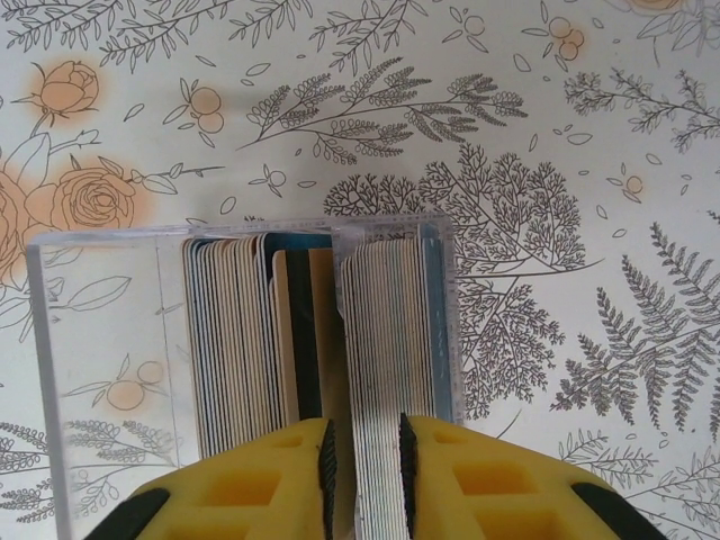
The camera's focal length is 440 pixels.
Question: Camera distance of the point at (578, 59)? Tell me briefly.
Answer: 17.9 cm, roughly.

Question: How far away does the point at (620, 313) sit from the point where this was shot? Tell me briefly.
Answer: Looks like 18.6 cm.

Question: depth from camera for the point at (129, 287)
Tell me briefly.
Answer: The camera is 15.3 cm from the point at (129, 287).

Question: Is it the case that the point at (524, 314) is closer to the camera than the point at (164, 57)?
Answer: No.

Question: Is the camera more than 7 cm away from the point at (299, 227)?
Answer: Yes.

